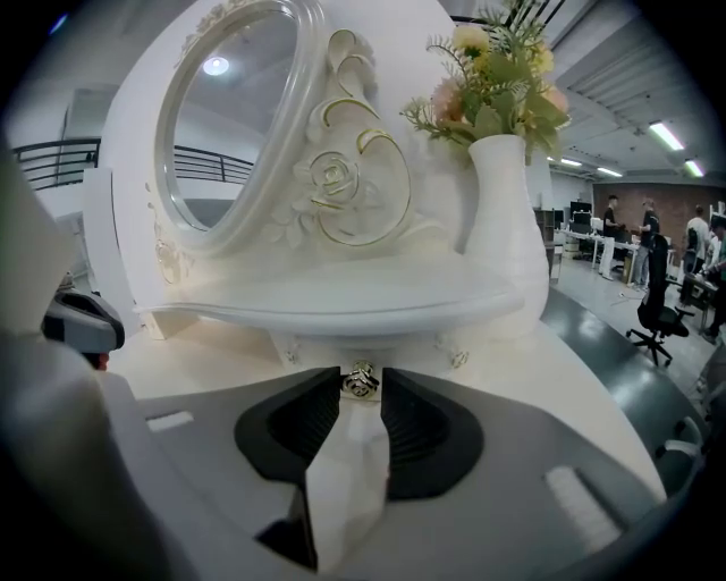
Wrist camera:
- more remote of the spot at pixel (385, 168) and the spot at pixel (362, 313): the spot at pixel (385, 168)
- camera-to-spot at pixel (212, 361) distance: 18.6cm
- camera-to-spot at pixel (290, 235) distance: 22.2cm
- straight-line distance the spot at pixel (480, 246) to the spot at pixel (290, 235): 23.1cm
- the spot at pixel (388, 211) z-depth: 18.3cm
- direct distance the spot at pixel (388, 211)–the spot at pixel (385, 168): 4.9cm
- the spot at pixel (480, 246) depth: 15.4cm
